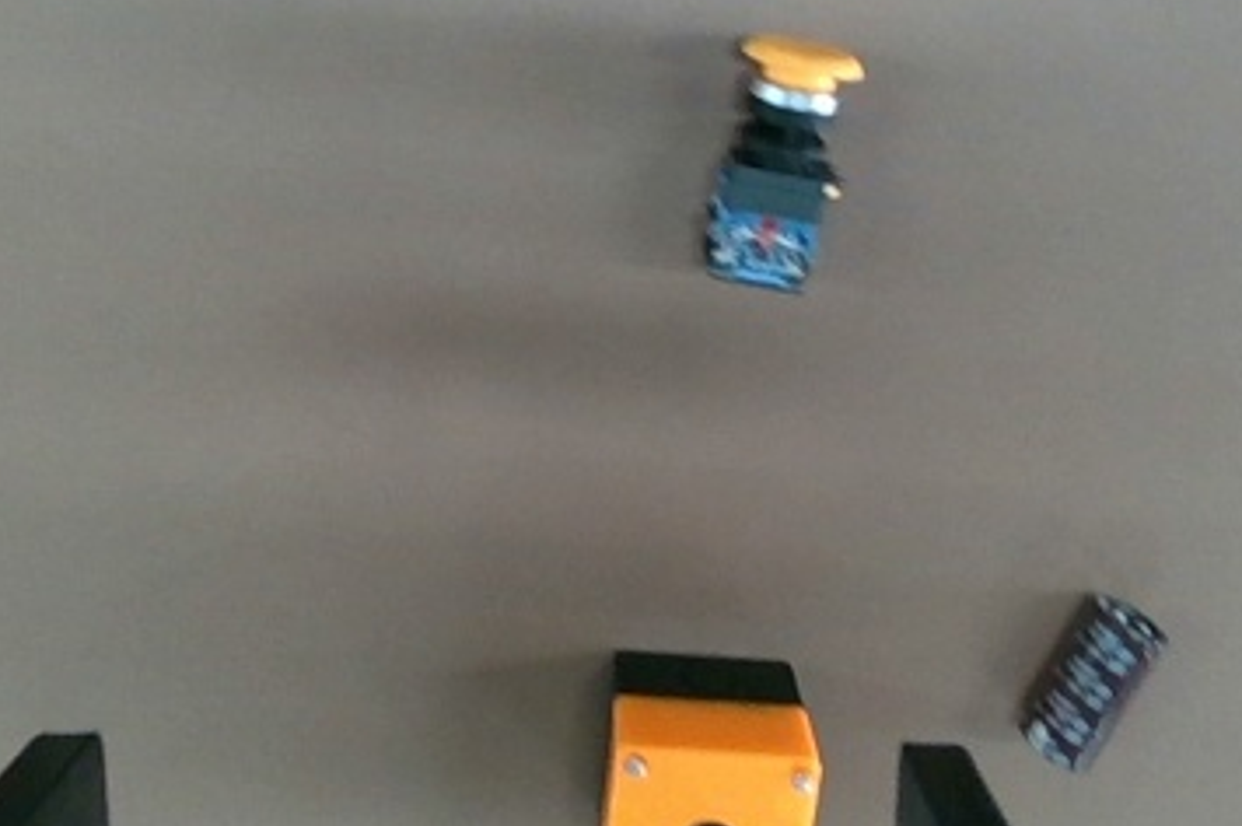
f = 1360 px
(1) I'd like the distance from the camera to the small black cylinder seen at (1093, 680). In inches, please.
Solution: 20 in
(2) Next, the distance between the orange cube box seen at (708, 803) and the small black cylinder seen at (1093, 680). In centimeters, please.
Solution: 16 cm
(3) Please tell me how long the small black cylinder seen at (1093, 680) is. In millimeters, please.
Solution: 68 mm
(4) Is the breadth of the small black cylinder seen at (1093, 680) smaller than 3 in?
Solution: yes
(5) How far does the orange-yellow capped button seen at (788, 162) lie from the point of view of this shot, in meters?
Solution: 0.44 m
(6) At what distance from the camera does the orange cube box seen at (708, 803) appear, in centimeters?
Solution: 48 cm
